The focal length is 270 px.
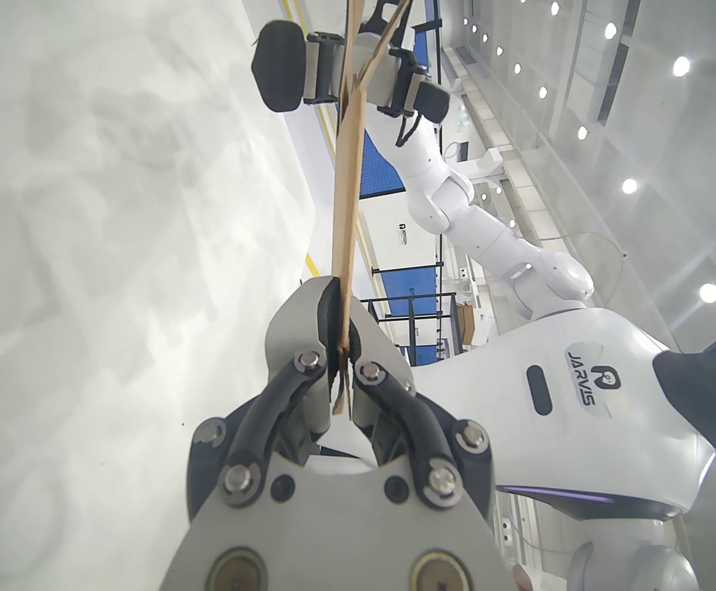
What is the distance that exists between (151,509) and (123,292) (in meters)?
0.191

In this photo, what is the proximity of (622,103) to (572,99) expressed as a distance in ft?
2.840

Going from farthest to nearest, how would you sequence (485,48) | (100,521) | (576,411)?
(485,48) > (576,411) > (100,521)

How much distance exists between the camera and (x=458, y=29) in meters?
5.122

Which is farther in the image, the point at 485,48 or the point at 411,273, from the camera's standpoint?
the point at 485,48

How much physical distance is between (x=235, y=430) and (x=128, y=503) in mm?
232

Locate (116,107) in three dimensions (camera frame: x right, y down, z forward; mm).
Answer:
(-196, -167, 215)

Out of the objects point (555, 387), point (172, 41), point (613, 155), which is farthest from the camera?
point (613, 155)

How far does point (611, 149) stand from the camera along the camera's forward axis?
314.6cm

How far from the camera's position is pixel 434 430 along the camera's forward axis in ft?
0.228

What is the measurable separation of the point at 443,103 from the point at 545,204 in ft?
18.711

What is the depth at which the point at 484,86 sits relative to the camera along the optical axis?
517.3 cm

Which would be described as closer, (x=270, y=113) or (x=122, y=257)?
(x=122, y=257)

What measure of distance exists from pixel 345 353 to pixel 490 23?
24.919 ft

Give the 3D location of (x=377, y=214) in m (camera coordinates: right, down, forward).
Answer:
(0.460, -1.126, 3.532)

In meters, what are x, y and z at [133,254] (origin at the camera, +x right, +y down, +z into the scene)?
(-0.184, -0.040, 0.229)

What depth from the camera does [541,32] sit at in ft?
12.030

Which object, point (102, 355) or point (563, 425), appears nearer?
point (102, 355)

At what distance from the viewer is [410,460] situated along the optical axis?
0.212ft

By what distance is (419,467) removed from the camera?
2.38 inches

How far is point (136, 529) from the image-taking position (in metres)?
0.204

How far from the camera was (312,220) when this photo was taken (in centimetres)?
68.9

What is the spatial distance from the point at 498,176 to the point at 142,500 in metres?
6.475
